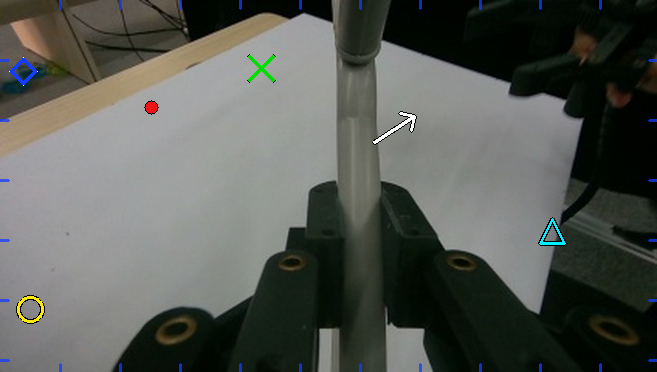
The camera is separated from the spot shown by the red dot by 40.7 cm.
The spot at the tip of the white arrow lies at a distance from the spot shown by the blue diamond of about 185.1 cm.
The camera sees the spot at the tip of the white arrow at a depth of 44.0 cm.
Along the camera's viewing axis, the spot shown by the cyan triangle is 33.1 cm out.
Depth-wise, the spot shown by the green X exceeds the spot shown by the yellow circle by 25.0 cm.
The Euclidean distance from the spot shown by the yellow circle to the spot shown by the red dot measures 24.8 cm.
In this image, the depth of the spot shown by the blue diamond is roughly 148.7 cm.
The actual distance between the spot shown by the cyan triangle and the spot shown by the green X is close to 41.8 cm.
